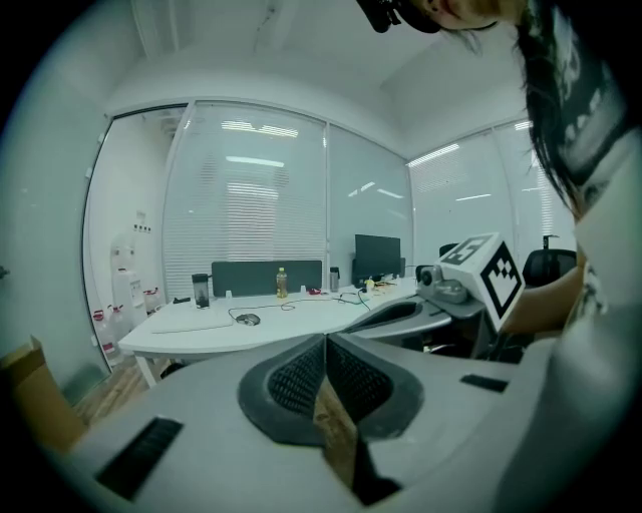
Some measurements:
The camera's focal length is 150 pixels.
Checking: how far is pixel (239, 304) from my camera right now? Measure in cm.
84.3 centimetres from the camera.
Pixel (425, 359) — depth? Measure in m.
I'd estimate 0.057 metres.
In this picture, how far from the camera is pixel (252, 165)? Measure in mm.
Roughly 1005 millimetres from the viewpoint.
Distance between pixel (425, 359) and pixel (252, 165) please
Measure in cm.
Roughly 134.9 centimetres.
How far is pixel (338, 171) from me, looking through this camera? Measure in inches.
The camera is 52.1 inches from pixel (338, 171).
